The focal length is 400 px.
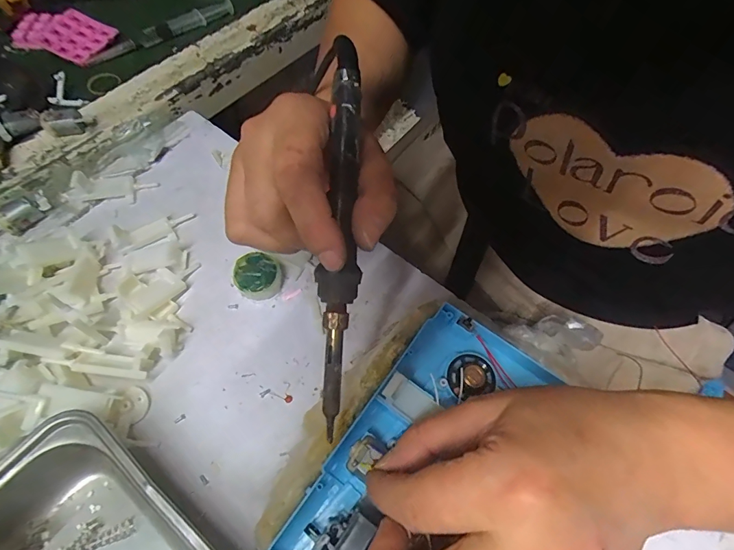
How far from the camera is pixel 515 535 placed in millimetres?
129

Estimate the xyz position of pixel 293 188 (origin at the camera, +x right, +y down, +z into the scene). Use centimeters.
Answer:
(-3.1, -3.7, 16.9)

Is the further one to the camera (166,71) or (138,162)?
(166,71)

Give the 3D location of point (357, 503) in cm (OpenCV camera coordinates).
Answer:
(-0.5, 11.9, 20.6)

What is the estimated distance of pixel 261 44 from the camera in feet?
1.362

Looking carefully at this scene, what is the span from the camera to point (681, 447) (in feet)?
0.522

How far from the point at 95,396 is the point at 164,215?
0.486 feet

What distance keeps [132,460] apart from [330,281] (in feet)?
0.447

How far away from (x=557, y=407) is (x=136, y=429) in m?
0.240

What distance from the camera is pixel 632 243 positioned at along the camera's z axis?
22.3 cm

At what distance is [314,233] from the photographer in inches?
6.78

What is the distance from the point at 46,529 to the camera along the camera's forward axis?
0.218m

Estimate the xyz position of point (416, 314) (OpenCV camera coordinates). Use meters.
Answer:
(0.031, 0.025, 0.252)

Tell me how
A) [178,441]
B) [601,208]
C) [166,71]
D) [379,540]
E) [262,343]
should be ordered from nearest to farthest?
1. [379,540]
2. [601,208]
3. [178,441]
4. [262,343]
5. [166,71]

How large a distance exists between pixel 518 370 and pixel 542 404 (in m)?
0.077

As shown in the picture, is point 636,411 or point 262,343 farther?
point 262,343

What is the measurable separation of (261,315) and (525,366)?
0.593ft

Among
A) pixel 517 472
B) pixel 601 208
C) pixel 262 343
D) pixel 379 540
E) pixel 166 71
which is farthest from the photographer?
pixel 166 71

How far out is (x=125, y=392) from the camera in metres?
0.248

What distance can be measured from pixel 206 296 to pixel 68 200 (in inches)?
5.91

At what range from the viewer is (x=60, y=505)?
0.222 m

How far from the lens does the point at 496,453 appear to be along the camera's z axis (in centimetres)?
14.2

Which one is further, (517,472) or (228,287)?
(228,287)
